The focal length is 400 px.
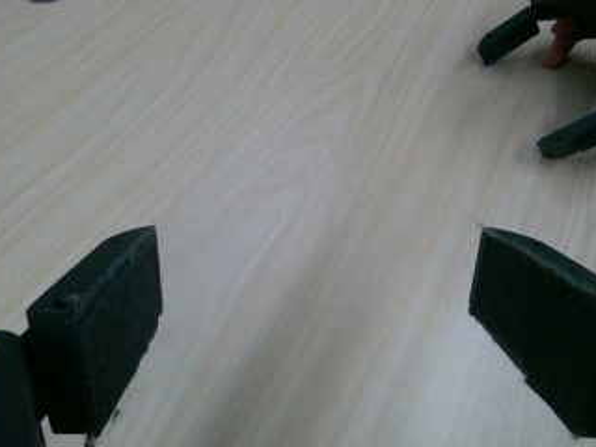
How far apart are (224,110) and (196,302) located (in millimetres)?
136

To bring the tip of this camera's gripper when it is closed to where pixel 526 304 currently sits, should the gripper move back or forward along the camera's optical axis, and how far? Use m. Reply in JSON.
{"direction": "back", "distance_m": 0.032}

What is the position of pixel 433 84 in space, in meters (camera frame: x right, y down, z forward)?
(0.099, -0.102, 0.301)

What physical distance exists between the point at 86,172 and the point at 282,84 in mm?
145

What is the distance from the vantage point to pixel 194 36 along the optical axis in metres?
0.311

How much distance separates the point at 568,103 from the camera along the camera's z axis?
0.302m

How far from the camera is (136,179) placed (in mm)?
240

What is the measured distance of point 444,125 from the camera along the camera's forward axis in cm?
28.1

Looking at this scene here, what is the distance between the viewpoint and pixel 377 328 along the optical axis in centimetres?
20.6

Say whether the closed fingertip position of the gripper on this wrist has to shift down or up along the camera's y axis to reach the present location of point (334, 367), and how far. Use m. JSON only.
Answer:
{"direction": "down", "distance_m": 0.063}

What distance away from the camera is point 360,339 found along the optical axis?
0.203 meters

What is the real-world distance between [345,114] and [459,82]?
9.5cm

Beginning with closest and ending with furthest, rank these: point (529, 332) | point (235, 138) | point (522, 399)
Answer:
point (529, 332)
point (522, 399)
point (235, 138)

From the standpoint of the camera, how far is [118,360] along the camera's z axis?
2.85 inches

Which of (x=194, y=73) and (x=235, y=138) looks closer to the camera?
(x=235, y=138)

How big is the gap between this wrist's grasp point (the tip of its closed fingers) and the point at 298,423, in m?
0.109

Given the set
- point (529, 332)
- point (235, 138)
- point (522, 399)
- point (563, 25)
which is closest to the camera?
point (529, 332)

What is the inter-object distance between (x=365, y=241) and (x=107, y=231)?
14.6 cm

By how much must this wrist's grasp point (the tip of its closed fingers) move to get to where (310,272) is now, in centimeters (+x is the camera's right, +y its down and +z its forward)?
(0.1, 2.0, 10.5)

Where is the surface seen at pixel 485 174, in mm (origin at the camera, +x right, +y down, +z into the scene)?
(119, -31, 262)

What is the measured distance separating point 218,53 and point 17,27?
16.1 cm

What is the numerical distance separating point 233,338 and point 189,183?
0.098m

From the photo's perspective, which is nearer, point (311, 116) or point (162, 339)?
point (162, 339)

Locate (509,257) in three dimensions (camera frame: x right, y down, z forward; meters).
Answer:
(0.044, 0.007, 0.085)

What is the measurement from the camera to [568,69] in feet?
1.053

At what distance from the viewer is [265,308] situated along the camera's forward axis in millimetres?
207
